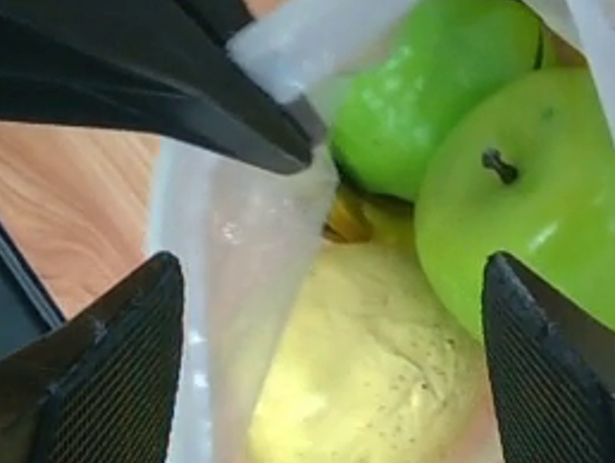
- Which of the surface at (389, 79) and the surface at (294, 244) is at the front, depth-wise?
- the surface at (294, 244)
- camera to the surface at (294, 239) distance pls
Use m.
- about 0.215m
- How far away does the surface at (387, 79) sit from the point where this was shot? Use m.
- about 0.276m
